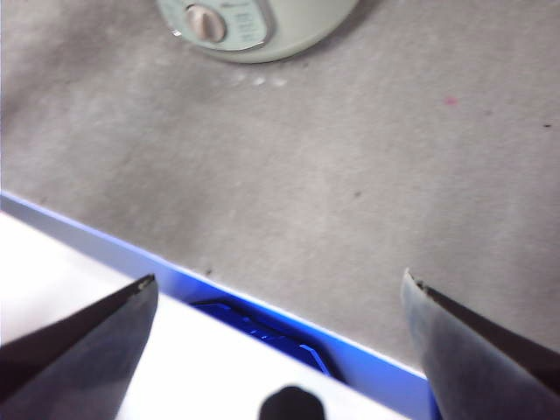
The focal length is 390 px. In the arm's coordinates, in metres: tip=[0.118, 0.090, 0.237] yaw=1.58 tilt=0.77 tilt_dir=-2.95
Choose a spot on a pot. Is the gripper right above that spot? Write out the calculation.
Pot: pixel (263, 26)
Spot straight below the gripper: (329, 335)
Error right in the picture ~ -0.047 m
Error up in the picture ~ 0.268 m
Picture right, in the arm's axes = (cos(yaw), sin(yaw)) = (cos(1.58), sin(1.58)) = (-0.009, 1.000)
Picture up, in the arm's axes = (-sin(yaw), cos(yaw)) = (-1.000, -0.009)
Move = error right * picture right + error up * picture up = -0.047 * (-0.009, 1.000) + 0.268 * (-1.000, -0.009) = (-0.268, -0.049) m
New position = tip + move = (0.118, 0.090) + (-0.268, -0.049) = (-0.150, 0.041) m
Distance to move = sqrt((-0.268)**2 + (-0.049)**2) = 0.272 m
Lined up (within 0.02 m)? 0.272 >= 0.02, so no
